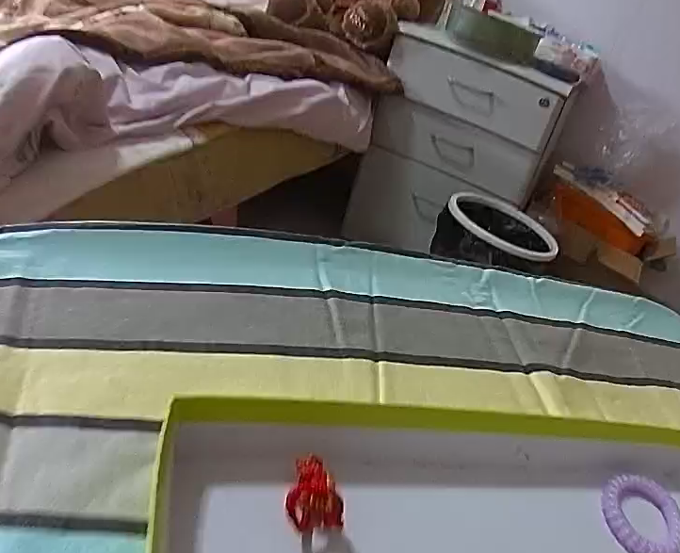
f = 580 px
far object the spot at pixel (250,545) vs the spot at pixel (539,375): The spot at pixel (539,375)
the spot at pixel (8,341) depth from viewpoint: 25.1 cm
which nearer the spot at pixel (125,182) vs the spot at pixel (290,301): The spot at pixel (290,301)
